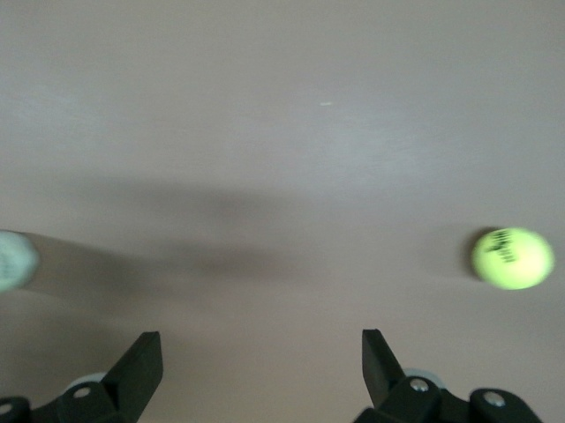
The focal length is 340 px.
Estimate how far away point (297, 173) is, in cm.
40.1
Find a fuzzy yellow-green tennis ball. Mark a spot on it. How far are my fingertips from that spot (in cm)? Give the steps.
Where the fingertips would meet: pixel (262, 337), depth ≈ 16.4 cm
Fuzzy yellow-green tennis ball: pixel (513, 257), depth ≈ 35.6 cm
Forward = object depth - fingertip depth = 35.6 - 16.4 = 19.2 cm
Right of the fingertips ≈ 25.1 cm
Down from the fingertips ≈ -1.2 cm
Distance = √(forward² + right² + down²) = √(19.2² + 25.1² + (-1.2)²) = 31.6 cm
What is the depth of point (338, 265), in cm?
41.2
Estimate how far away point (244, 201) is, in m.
0.406
